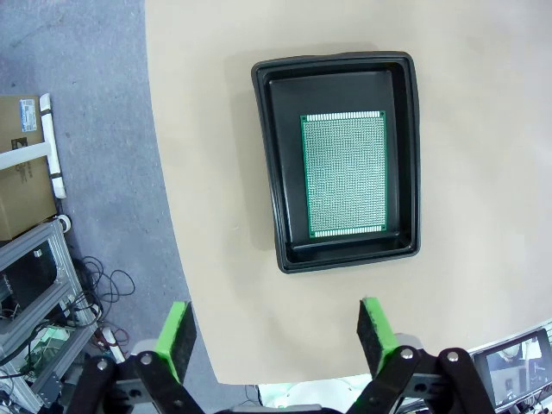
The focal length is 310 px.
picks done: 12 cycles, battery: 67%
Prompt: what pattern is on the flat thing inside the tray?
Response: a grid of small dots

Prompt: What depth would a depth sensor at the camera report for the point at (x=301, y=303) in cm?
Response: 33.7 cm

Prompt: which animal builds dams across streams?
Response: the beaver

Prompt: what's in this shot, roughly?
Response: A gripper with green-marked fingers is over a tan work surface, with a black tray holding a green board, and some gear and cables on the floor to the left.

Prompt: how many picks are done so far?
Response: 12 pick cycles are done.

